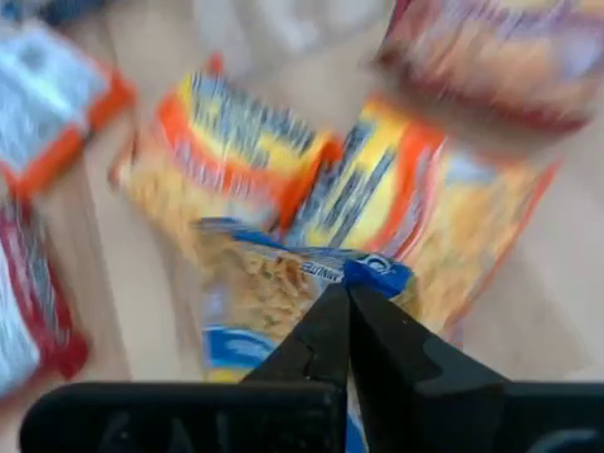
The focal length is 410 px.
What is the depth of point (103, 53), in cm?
33.7
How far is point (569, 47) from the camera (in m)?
0.208
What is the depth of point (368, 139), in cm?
22.4
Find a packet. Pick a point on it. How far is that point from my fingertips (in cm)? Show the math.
Where the fingertips would meet: pixel (343, 298), depth ≈ 10.9 cm
Packet: pixel (423, 203), depth ≈ 20.4 cm
Ahead = object depth - fingertip depth = 20.4 - 10.9 = 9.5 cm
Right of the fingertips ≈ 4.9 cm
Down from the fingertips ≈ -3.1 cm
Straight-line distance = sqrt(ahead^2 + right^2 + down^2) = sqrt(9.5^2 + 4.9^2 + (-3.1)^2) = 11.1 cm
